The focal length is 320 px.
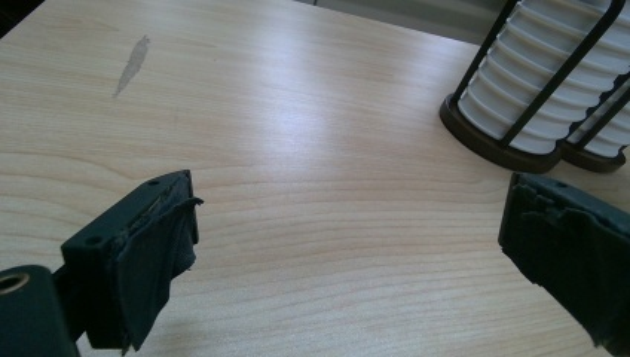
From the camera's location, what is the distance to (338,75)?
0.977 feet

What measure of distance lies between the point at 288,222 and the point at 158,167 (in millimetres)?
71

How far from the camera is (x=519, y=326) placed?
14.8cm

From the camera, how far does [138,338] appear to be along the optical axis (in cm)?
6.6

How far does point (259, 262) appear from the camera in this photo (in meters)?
0.14

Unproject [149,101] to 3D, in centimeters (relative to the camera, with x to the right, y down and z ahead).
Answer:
(-10.0, -4.7, 19.5)

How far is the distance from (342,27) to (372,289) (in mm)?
364

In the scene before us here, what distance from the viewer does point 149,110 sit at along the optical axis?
0.619 feet

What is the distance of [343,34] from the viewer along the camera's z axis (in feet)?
1.28

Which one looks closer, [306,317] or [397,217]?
[306,317]

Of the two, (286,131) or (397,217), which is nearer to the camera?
(397,217)

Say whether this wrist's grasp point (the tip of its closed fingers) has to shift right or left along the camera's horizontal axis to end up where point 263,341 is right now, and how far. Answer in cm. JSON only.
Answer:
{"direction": "left", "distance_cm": 2.8}

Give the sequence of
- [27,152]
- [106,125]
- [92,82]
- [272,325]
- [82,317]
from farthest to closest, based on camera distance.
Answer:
[92,82], [106,125], [27,152], [272,325], [82,317]

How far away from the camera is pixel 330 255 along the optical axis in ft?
0.49

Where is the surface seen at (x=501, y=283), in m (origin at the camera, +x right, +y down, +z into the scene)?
(0.096, 0.054, 0.165)

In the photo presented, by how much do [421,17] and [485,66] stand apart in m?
1.64

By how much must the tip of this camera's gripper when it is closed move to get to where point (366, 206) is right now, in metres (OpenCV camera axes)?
(0.019, 0.008, 0.066)

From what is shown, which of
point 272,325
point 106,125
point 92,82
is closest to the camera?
point 272,325

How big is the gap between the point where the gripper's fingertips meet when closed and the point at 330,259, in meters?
0.04

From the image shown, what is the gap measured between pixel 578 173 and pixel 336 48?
0.26m

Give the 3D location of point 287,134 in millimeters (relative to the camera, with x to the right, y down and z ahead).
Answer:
(-18, -29, 209)

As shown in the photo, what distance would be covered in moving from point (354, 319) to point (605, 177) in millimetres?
307

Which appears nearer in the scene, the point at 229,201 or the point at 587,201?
the point at 587,201

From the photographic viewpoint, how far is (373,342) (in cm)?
12.4

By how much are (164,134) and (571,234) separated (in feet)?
0.59

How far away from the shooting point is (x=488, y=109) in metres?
0.25

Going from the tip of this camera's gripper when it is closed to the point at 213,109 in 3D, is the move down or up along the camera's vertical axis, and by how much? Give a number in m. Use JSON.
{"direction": "up", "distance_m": 0.052}
